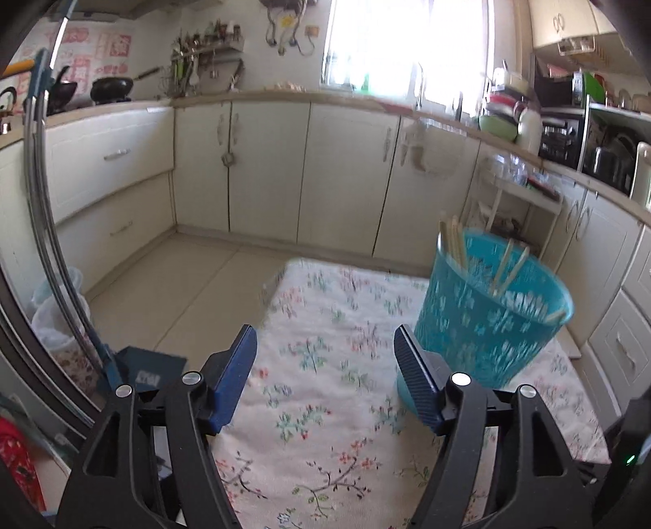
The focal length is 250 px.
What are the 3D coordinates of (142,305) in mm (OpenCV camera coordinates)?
(-728, 165, 800)

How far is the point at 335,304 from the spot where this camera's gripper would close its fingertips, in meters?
0.203

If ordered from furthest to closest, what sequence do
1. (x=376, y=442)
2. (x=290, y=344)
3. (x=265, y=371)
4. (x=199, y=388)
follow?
(x=290, y=344) > (x=265, y=371) > (x=376, y=442) > (x=199, y=388)

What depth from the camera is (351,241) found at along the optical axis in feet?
3.823

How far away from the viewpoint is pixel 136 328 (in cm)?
70.3

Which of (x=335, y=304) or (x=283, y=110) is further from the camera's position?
(x=283, y=110)

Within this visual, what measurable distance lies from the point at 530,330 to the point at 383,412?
0.513ft

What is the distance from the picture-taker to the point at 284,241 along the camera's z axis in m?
1.224

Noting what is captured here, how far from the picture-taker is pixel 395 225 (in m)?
1.089

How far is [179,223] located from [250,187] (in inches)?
20.91

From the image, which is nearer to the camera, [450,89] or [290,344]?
[290,344]

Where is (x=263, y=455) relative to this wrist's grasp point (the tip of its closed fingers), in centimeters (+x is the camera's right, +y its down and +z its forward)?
(-4.9, 12.0, 2.5)

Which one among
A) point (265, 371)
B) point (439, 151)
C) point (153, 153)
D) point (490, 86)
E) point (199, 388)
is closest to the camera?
point (199, 388)

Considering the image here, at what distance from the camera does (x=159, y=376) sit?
0.564 metres

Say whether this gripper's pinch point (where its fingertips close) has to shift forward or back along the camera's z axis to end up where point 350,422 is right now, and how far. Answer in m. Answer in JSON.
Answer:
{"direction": "forward", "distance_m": 0.064}

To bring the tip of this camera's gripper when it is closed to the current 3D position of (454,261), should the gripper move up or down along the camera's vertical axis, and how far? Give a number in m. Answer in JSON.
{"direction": "up", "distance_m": 0.037}

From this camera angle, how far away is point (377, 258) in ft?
3.925

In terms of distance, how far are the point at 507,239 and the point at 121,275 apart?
169.0 centimetres

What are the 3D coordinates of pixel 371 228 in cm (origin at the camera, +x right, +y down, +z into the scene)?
(21.7, -16.3, 111.6)

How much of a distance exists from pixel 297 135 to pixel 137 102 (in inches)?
29.69

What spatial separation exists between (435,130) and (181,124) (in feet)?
3.746

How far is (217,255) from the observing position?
45.79 inches

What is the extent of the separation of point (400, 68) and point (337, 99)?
0.756m

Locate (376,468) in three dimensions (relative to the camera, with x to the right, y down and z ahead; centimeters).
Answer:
(4.4, 17.1, 15.6)

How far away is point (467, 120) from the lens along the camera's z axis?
115.7 centimetres

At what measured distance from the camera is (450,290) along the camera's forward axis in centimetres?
15.3
